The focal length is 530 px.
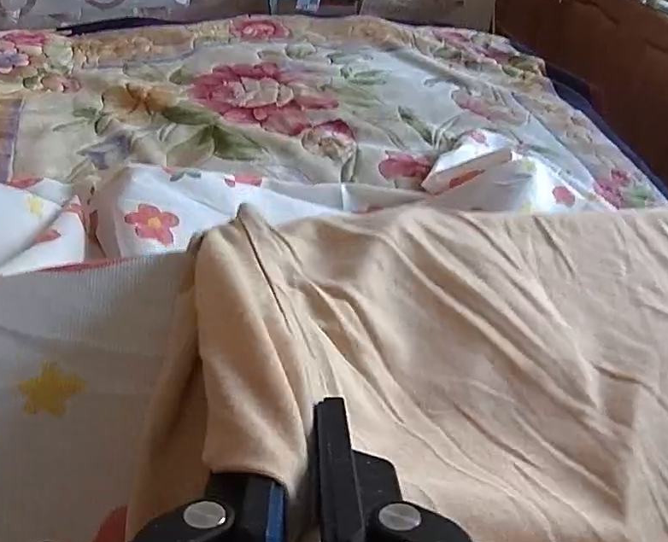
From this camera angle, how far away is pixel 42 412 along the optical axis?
0.154 m

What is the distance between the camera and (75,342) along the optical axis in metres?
0.176

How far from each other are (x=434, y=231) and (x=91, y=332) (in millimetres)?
148

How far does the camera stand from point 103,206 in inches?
19.31

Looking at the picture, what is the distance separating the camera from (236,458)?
92 millimetres

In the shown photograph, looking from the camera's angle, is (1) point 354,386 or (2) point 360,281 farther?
(2) point 360,281

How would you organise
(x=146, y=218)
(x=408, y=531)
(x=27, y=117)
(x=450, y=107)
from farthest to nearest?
(x=450, y=107)
(x=27, y=117)
(x=146, y=218)
(x=408, y=531)

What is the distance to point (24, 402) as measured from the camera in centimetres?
15.5

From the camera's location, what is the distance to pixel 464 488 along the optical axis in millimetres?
146

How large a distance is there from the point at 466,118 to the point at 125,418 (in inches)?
34.77

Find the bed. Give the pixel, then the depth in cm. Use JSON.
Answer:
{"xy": [249, 95], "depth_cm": 85.6}

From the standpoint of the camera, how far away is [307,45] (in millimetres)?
1056

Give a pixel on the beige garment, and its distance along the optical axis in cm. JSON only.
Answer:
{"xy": [531, 359], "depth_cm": 18.9}

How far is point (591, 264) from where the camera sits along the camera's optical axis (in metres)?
0.238

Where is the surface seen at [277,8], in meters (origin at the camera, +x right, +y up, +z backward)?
(-0.173, 0.850, -1.548)

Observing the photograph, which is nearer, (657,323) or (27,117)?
(657,323)

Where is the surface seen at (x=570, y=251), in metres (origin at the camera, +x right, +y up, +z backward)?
(0.116, 0.010, -0.242)

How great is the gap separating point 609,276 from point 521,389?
96 millimetres

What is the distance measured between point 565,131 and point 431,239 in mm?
895
